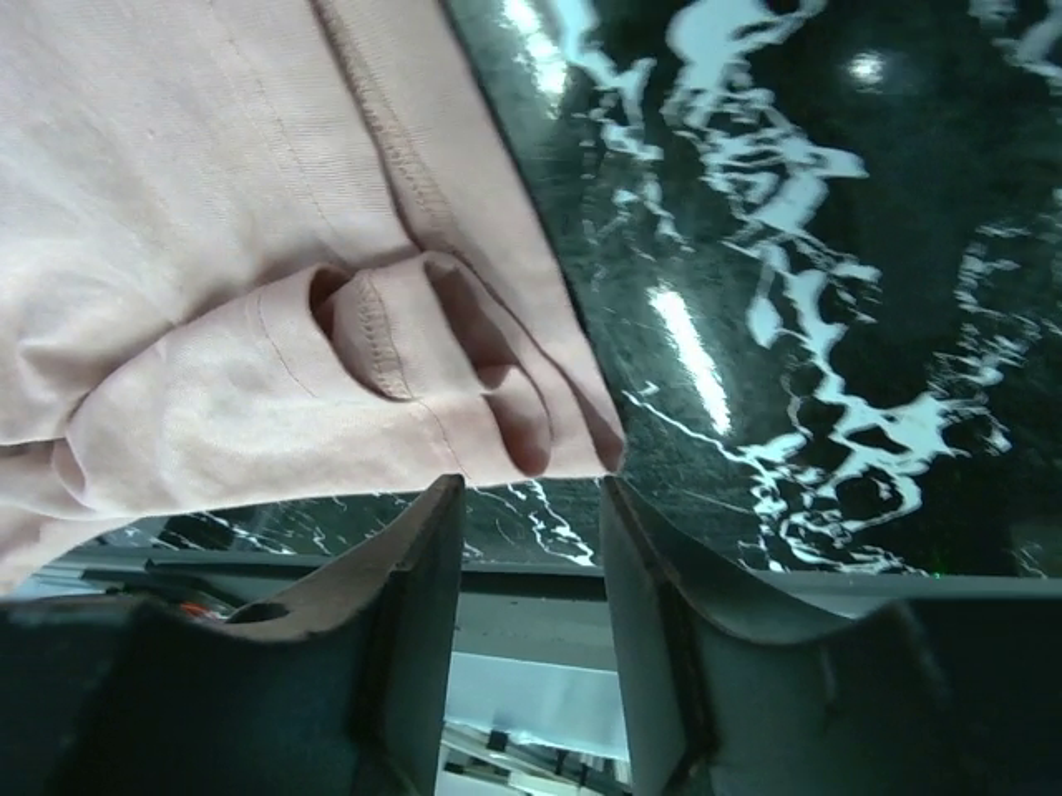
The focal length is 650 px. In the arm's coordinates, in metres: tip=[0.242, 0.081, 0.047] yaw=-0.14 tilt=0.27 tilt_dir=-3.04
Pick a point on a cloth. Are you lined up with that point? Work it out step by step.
Cloth: pixel (282, 286)
Going straight down, the gripper lands at: (570, 357)
Gap right in the image ≈ -0.068 m
Gap up in the image ≈ 0.025 m
Image right, in the arm's axes = (cos(yaw), sin(yaw)) = (cos(-0.14), sin(-0.14)) = (0.990, -0.140)
Image up, in the arm's axes = (-sin(yaw), cos(yaw)) = (0.140, 0.990)
Move = gap right × image right + gap up × image up = -0.068 × (0.990, -0.140) + 0.025 × (0.140, 0.990) = (-0.064, 0.034) m
Goal = tip + move = (0.242, 0.081) + (-0.064, 0.034) = (0.178, 0.115) m
Distance to move = √((-0.064)² + 0.034²) = 0.072 m
Lined up (within 0.02 m)? 0.072 ≥ 0.02, so no
